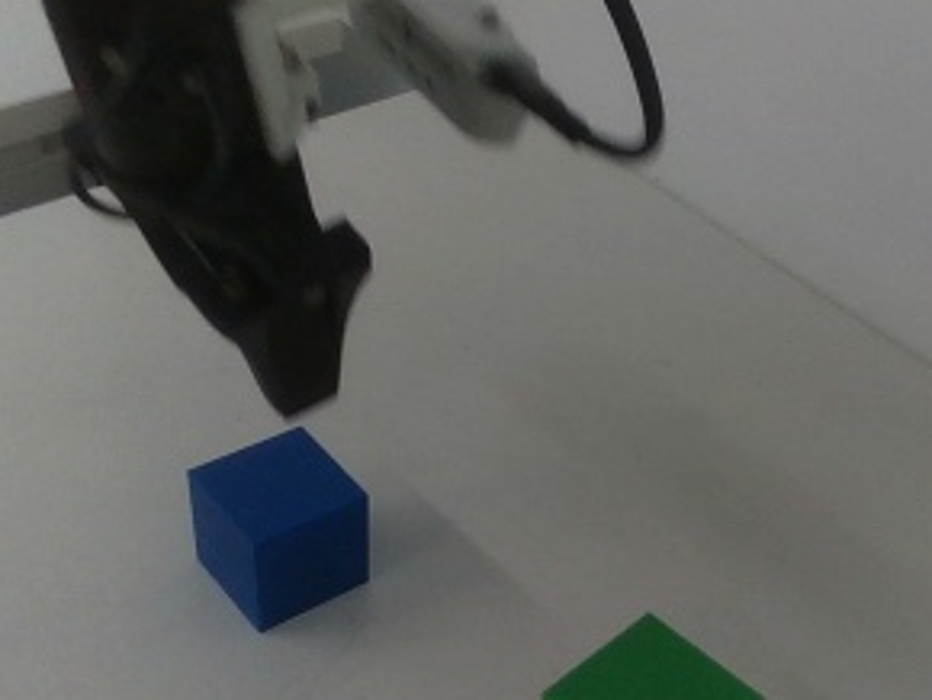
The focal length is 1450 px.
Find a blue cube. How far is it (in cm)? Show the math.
Location: (281, 508)
Opposite edges: (204, 561), (358, 488)
Size in pixels = √((358 - 204)² + (561 - 488)²) = 170 px
Actual size ≈ 7.1 cm
Depth = focal length · actual size / size in pixels = 1450 · 7.1 / 170 = 60.6 cm
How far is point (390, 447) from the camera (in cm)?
67.0
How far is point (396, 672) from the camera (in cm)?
57.6
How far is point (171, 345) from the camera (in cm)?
70.5
